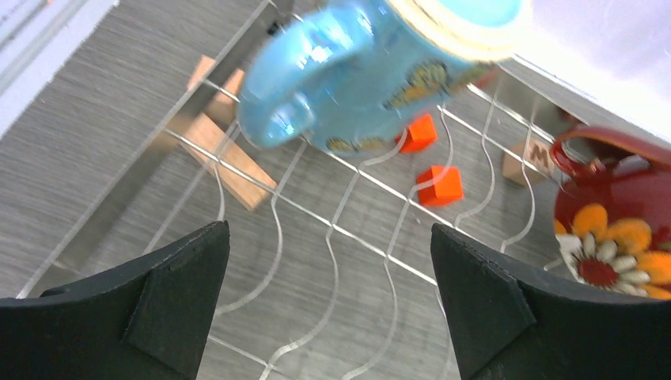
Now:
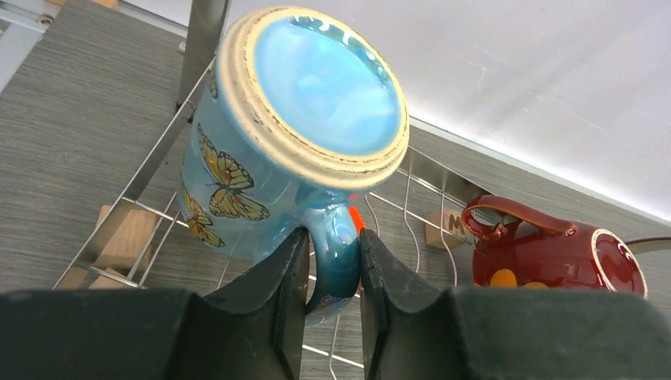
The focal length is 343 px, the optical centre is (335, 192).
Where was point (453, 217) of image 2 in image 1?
[538, 148]
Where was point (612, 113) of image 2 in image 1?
out of view
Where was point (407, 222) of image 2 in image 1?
[485, 148]
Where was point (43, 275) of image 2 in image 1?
[153, 108]
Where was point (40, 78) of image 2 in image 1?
out of view
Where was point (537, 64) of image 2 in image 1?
out of view
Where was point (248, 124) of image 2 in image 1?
out of view
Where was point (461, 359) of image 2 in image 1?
on the gripper
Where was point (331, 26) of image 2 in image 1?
out of view
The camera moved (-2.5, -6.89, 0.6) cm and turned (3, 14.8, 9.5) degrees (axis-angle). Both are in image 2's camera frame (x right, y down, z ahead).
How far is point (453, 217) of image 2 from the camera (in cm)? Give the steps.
Match in image 1: (538, 148)
Lens distortion: small
Without the rotation = (538, 148) rotated by (-3, -14.8, -9.5) degrees = (424, 147)
Shift in y = 147 - 217 = -70 px
Pixels from centre = 147 - 192 = -45 px
Depth = (focal length * move down - pixels from centre * move ahead) / shift = (343 * (-6.89) - (-45) * 0.6) / (-70) = (-2363.27 - (-27)) / (-70) = -2336.27 / (-70) = 33.4 cm
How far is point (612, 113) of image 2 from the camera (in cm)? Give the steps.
Match in image 1: out of view, so can't triangulate
Depth: about 43.3 cm
